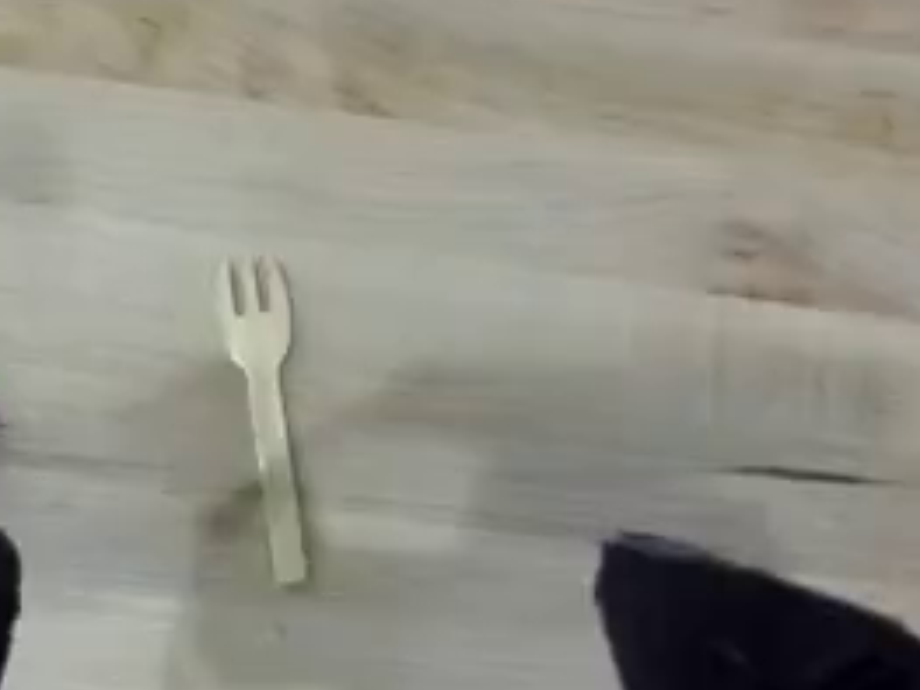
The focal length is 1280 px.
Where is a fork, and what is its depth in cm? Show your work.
Position in the image: (253, 281)
Endpoints: (249, 265), (289, 585)
Span in the image = √((289 − 249)² + (585 − 265)²) = 322 px
Real span ≈ 11.0 cm
Distance = focal length × real span / span in the image = 1280 × 11.0 / 322 = 43.7 cm
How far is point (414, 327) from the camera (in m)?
0.443
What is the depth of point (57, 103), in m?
0.441
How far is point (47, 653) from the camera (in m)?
0.444
